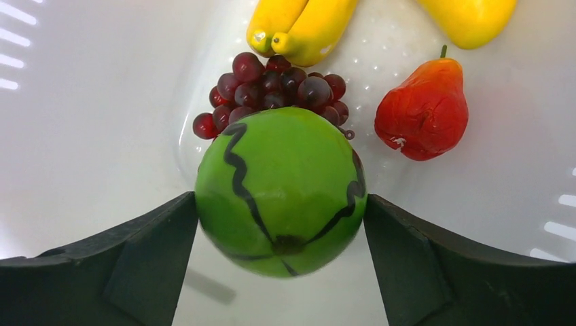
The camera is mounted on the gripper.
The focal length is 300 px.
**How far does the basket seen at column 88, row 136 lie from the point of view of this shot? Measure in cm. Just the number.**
18.5

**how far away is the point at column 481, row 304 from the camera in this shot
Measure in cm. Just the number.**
6.2

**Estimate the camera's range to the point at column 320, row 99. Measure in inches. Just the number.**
7.5

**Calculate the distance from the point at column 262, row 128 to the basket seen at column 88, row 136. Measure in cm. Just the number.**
13.0

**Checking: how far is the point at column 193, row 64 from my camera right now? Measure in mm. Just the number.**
257

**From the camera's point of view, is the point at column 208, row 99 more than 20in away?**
no

